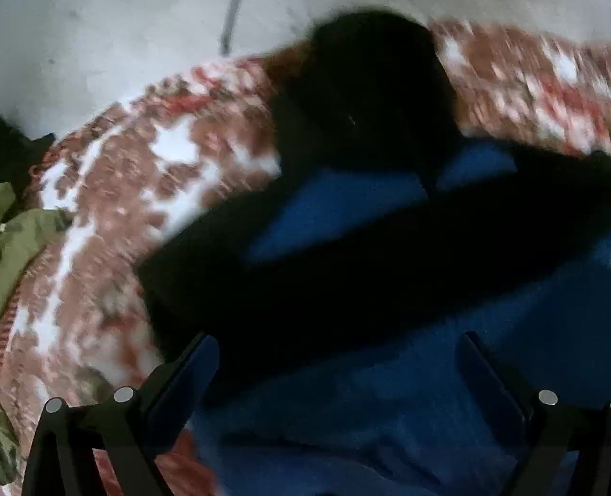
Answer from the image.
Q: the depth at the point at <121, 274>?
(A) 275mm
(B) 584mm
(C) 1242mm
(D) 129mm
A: (A) 275mm
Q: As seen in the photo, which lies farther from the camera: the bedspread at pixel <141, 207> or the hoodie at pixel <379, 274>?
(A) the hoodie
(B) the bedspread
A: (B) the bedspread
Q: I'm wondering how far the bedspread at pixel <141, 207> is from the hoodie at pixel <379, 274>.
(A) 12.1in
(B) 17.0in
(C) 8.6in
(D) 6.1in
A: (A) 12.1in
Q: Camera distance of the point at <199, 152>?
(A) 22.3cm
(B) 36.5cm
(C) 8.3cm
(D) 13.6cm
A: (B) 36.5cm
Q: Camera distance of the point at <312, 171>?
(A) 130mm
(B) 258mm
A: (B) 258mm
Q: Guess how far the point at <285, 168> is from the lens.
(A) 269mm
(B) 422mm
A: (A) 269mm
